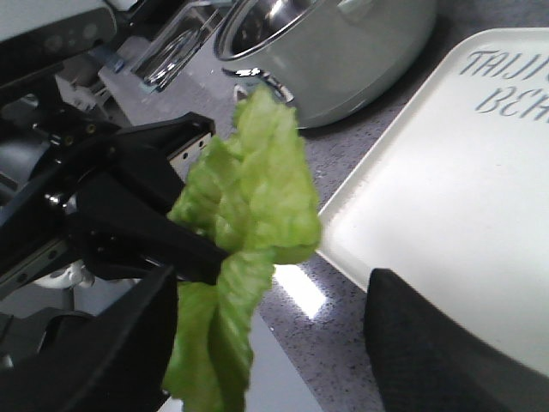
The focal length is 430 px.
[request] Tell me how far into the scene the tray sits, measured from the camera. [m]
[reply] 0.331
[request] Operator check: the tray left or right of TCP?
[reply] right
